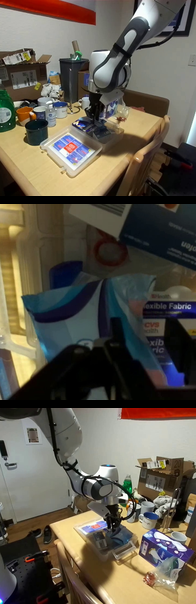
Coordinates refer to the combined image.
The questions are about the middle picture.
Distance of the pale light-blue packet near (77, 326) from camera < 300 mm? yes
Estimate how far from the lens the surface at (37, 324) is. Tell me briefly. Approximately 196 mm.
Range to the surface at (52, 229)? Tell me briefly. I'd say 195 mm.
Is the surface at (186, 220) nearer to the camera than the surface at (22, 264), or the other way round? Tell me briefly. It's the surface at (186, 220).
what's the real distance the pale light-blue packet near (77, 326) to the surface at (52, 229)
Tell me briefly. Roughly 81 mm.
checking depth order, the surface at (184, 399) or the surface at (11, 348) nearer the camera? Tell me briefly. It's the surface at (184, 399).
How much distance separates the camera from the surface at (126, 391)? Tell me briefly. It's about 85 mm away.
